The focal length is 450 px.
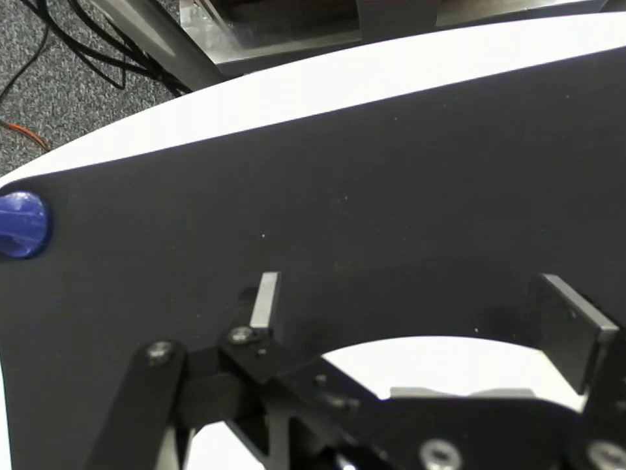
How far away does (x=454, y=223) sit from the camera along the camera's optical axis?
175 mm

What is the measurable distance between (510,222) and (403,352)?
6.5 centimetres

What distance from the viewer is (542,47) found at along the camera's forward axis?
174mm

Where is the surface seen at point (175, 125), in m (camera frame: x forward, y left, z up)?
(0.200, 0.061, 0.049)

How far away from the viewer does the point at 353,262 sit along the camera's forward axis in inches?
7.14

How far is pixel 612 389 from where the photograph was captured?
0.086m

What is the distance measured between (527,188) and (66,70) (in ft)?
3.893

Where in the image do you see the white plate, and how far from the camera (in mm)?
(452, 362), 157 mm

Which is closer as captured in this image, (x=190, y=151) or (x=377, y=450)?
(x=377, y=450)

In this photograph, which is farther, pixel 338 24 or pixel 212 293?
pixel 338 24

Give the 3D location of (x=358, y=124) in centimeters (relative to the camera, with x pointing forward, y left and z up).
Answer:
(18.5, -1.9, 4.6)

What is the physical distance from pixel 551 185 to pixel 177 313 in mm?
160

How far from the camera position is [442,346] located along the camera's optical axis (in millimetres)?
157

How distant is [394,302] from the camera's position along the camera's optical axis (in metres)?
0.177

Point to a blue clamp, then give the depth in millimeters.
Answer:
(18,222), 199 millimeters

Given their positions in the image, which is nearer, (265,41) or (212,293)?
(212,293)

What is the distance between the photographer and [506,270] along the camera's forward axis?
0.171 m

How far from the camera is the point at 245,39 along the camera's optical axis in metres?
0.656

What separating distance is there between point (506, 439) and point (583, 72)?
15.2cm
